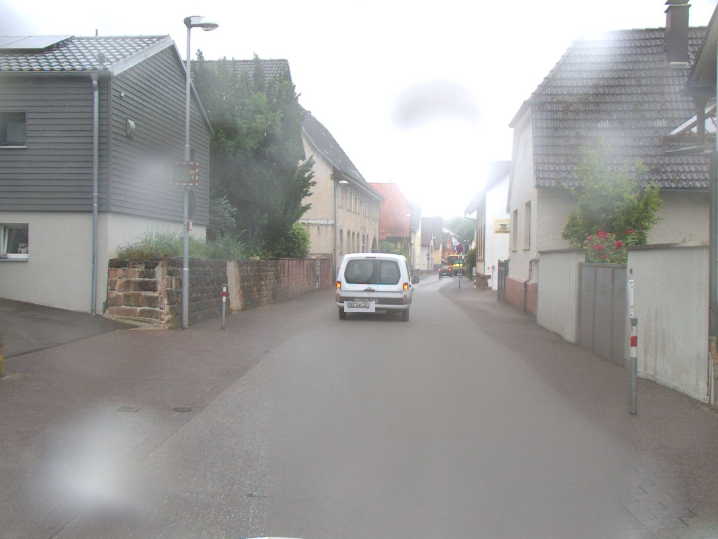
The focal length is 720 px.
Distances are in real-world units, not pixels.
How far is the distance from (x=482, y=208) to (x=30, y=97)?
31.5 m

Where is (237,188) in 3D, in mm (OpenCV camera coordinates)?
(-4028, -2554, 23991)

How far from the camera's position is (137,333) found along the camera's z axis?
14043 mm

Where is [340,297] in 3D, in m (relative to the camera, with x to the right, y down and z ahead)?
(-0.41, 0.59, 16.19)

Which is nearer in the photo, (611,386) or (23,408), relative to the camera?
(23,408)

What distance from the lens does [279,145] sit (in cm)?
2507

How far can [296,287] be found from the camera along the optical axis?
3018 cm

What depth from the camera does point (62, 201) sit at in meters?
15.5

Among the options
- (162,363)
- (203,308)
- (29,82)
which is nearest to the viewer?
(162,363)

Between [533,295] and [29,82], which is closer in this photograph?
[29,82]

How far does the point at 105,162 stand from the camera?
15.4 metres

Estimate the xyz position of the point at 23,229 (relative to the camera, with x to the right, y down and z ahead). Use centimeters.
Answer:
(-739, -83, 1593)

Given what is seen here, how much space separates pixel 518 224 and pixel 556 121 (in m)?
5.81

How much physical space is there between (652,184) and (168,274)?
36.1ft

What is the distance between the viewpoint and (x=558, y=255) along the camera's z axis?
1683 centimetres

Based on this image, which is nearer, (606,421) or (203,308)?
(606,421)

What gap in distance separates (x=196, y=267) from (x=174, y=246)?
707 mm

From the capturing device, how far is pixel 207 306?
1752cm

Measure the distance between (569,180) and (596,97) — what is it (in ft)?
11.5

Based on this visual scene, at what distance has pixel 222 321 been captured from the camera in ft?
56.8

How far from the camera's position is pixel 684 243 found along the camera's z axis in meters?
8.72

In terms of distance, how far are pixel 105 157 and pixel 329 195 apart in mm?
30464

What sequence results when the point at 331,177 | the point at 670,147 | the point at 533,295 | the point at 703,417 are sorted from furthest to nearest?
the point at 331,177, the point at 533,295, the point at 670,147, the point at 703,417
